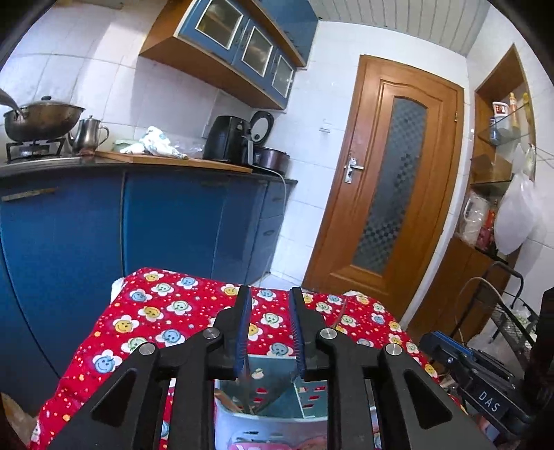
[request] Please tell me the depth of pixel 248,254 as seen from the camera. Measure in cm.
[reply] Roughly 130.3 cm from the viewpoint.
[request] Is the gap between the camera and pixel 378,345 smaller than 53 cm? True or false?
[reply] true
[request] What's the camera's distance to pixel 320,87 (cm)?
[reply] 130.9 cm.
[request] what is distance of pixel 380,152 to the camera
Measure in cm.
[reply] I'd estimate 123.3 cm.
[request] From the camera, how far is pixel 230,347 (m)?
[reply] About 0.073 m from the camera.
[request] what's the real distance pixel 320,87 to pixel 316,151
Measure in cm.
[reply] Just about 53.9 cm.
